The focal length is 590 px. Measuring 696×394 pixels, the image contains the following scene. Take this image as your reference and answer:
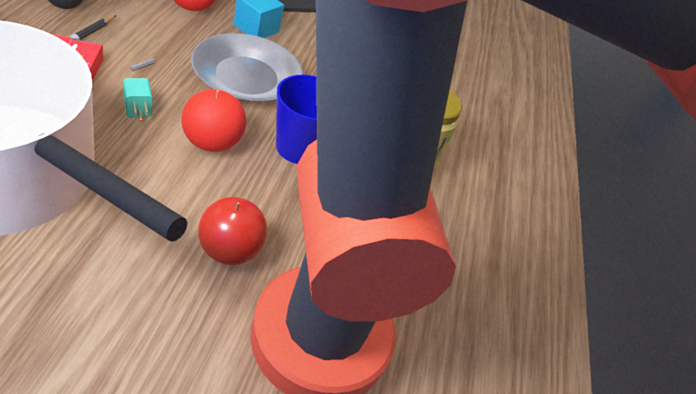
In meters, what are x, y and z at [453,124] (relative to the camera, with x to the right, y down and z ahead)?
(0.131, -0.090, 0.735)

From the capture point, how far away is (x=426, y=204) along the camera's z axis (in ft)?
1.371

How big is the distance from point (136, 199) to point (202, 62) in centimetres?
39.3

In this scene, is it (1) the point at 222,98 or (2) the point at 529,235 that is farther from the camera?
(2) the point at 529,235

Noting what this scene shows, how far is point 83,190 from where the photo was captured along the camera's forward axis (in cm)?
63.2

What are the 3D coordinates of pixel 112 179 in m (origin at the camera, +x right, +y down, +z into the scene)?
(-0.195, -0.015, 0.491)

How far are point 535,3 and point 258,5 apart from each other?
2.013ft

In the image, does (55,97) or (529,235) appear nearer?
(55,97)

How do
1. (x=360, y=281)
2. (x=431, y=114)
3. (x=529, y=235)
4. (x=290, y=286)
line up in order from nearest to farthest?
(x=431, y=114) → (x=360, y=281) → (x=290, y=286) → (x=529, y=235)

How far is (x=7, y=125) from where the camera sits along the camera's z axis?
2.199 feet

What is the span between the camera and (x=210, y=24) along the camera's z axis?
914 mm

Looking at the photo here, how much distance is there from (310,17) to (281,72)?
189 mm

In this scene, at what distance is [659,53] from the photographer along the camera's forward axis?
1.421 ft

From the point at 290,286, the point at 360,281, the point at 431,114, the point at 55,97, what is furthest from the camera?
the point at 55,97

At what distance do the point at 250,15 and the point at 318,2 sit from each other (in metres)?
0.618

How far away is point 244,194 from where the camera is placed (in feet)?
2.276

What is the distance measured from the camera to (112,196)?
484mm

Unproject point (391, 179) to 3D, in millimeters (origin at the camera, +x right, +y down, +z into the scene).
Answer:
(27, -11, 366)

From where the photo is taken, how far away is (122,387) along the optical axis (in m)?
0.509

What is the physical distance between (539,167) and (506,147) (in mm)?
57

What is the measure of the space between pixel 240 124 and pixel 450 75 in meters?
0.412

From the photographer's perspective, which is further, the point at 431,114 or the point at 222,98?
the point at 222,98

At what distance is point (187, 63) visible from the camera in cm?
83.4
